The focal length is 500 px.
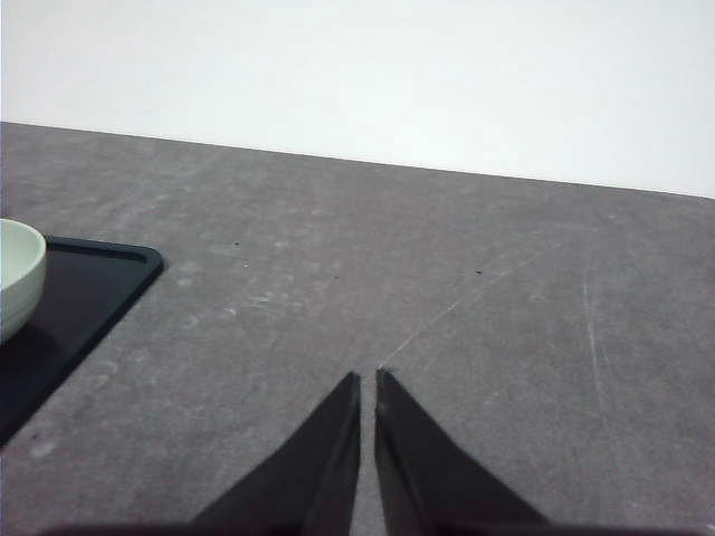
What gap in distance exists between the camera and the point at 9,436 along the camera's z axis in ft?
0.864

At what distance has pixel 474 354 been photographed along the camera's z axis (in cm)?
35.8

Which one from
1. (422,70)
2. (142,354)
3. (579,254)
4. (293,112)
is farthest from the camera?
(293,112)

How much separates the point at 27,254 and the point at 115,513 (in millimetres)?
189

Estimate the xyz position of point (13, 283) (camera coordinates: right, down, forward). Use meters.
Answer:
(-0.197, 0.009, 0.282)

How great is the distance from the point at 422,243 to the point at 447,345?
0.163m

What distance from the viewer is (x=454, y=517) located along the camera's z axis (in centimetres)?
6.8

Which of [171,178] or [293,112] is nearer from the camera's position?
[171,178]

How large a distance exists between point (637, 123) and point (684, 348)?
0.398 m

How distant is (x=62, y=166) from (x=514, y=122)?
578 mm

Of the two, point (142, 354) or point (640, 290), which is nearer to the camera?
point (142, 354)

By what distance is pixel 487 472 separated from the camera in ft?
0.261

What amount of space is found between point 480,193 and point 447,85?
0.156 m

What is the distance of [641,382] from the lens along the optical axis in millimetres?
346

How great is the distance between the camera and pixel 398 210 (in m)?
0.579

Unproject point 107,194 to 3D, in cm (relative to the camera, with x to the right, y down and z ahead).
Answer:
(-28.0, -7.8, 54.9)

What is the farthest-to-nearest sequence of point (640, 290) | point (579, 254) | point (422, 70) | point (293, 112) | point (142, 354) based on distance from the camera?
point (293, 112) → point (422, 70) → point (579, 254) → point (640, 290) → point (142, 354)

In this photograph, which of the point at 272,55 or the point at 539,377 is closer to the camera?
the point at 539,377

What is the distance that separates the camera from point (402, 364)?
13.46 inches

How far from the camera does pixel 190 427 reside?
0.281 meters

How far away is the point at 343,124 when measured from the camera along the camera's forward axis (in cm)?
71.6

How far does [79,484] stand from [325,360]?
0.152m

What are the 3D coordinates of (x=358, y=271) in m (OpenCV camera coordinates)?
(-0.008, 0.005, 0.446)
